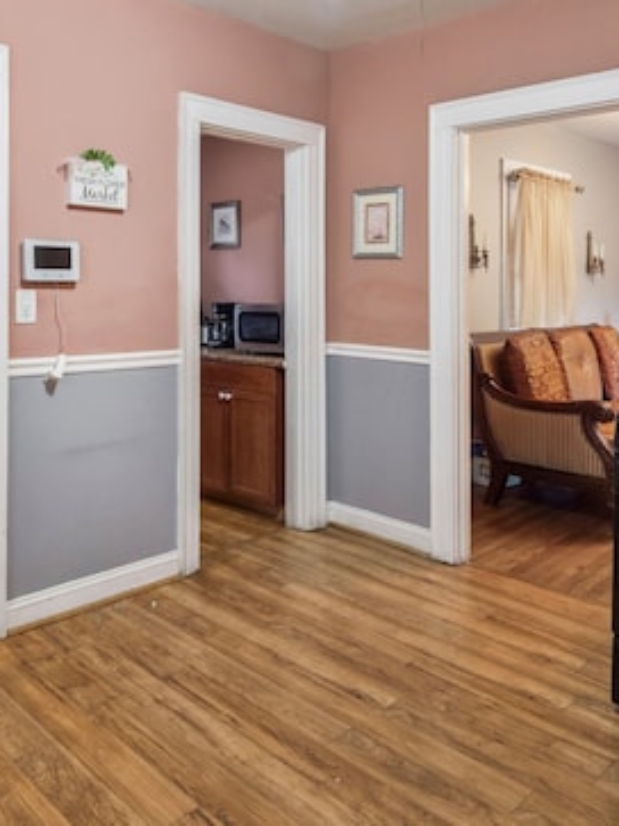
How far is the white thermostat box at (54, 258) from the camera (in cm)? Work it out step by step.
Edges: (21, 261), (80, 261)
Real size ≈ 22.3 cm
Size in the image = 80 - 21 = 59 px
Focal length ≈ 740 px
Depth = focal length × real size / size in the image = 740 × 22.3 / 59 = 279.7 cm
